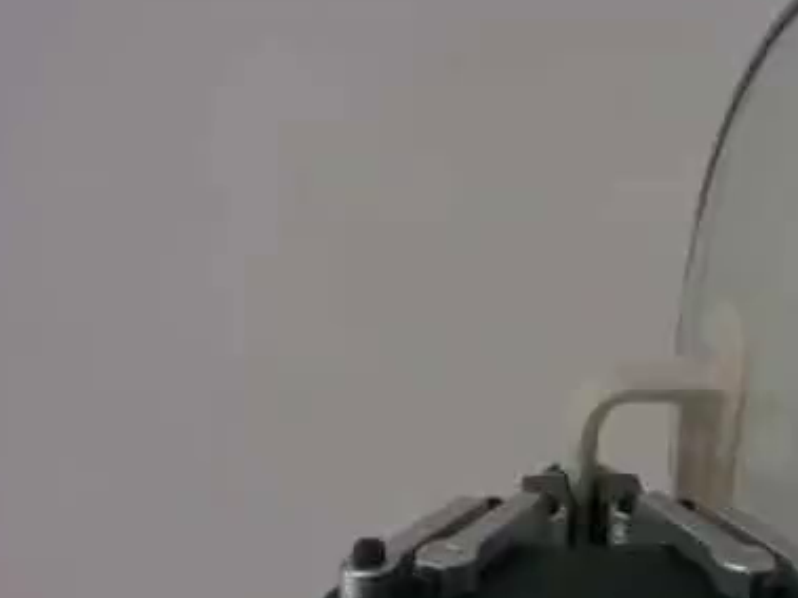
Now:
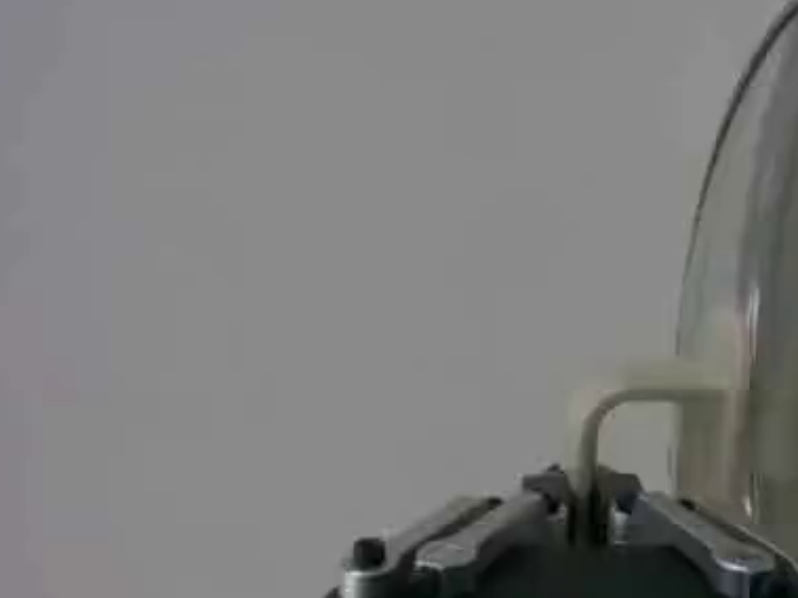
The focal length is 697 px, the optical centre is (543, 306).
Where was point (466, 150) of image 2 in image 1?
out of view
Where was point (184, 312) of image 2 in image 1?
out of view
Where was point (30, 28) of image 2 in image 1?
out of view
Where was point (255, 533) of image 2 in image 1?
[357, 18]
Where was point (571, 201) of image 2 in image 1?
out of view
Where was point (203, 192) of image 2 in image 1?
out of view
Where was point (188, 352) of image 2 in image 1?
out of view
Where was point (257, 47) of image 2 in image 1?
out of view
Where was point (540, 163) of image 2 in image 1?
out of view
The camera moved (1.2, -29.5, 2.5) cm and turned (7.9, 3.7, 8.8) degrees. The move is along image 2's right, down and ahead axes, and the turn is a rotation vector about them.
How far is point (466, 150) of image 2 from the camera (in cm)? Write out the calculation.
Match in image 1: out of view, so can't triangulate
Depth ≈ 47.7 cm
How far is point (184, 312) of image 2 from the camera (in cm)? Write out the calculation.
Match in image 1: out of view, so can't triangulate
Depth ≈ 50.0 cm
